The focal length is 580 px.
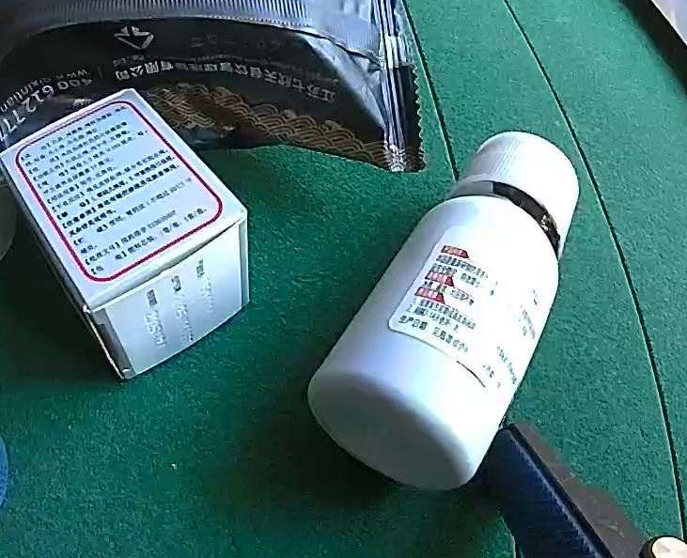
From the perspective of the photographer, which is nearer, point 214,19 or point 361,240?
point 214,19

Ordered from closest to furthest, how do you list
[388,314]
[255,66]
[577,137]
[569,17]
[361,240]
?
1. [388,314]
2. [255,66]
3. [361,240]
4. [577,137]
5. [569,17]

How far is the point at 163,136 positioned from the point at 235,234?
0.087 feet

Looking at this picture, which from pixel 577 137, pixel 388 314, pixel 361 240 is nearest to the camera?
pixel 388 314

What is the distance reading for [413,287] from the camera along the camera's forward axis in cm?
10.2

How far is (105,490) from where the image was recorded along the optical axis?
0.105m

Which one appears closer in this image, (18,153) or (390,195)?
(18,153)

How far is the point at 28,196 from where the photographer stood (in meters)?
0.097

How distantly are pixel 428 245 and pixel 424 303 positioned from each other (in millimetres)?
15

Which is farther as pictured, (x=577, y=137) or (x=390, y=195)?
(x=577, y=137)

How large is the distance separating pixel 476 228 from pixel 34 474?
4.04 inches

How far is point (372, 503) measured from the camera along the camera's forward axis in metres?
0.113

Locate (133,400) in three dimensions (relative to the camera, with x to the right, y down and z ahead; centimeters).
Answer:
(-4.4, 2.6, 11.6)

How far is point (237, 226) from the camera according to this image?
0.102 m

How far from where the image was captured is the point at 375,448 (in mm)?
103

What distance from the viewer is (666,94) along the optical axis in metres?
0.211

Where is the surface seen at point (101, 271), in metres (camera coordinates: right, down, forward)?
(-0.041, -0.001, 0.092)

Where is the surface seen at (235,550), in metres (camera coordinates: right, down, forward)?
(-0.020, 0.054, 0.103)

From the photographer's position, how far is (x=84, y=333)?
0.122 m

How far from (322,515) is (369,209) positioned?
0.260 ft

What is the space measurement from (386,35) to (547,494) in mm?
107

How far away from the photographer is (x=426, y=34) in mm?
202
